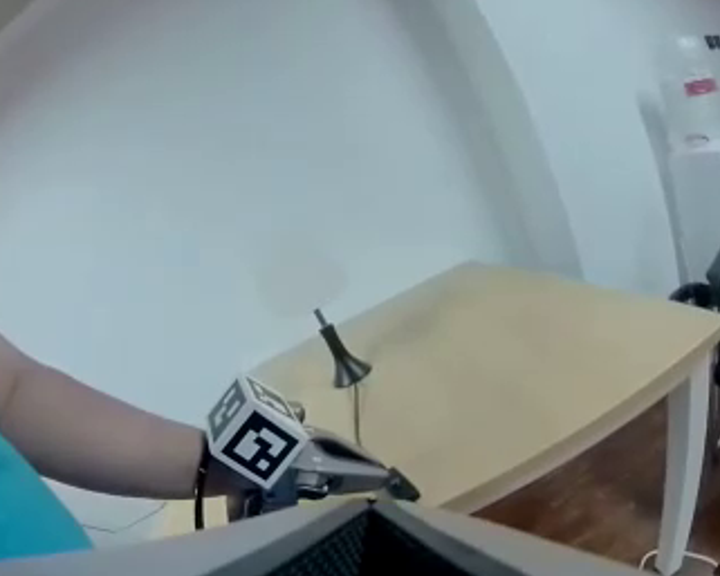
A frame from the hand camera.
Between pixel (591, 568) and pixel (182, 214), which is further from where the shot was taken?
pixel (182, 214)
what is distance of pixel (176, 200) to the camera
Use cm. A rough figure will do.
96
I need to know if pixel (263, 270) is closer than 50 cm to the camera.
No
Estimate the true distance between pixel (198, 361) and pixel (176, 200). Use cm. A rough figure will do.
51
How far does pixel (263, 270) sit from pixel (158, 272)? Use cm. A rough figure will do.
34
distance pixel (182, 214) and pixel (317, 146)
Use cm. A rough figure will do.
45
